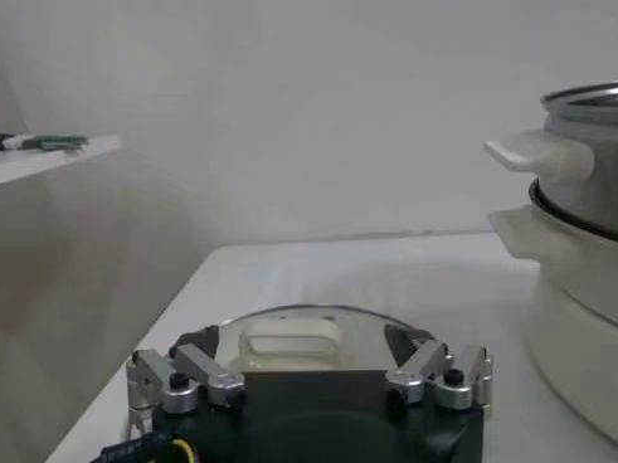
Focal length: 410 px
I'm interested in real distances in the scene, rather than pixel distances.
Between the spot at pixel (585, 100) and the spot at pixel (534, 354), the distance is 22.1 cm.
Between the spot at pixel (19, 420) and the spot at pixel (52, 435), the distance is 8.7 cm.
Between the spot at pixel (199, 156) and the spot at pixel (275, 28), the distance is 22.8 cm.
The picture puts the spot at pixel (534, 354) at a depth of 35.6 cm.
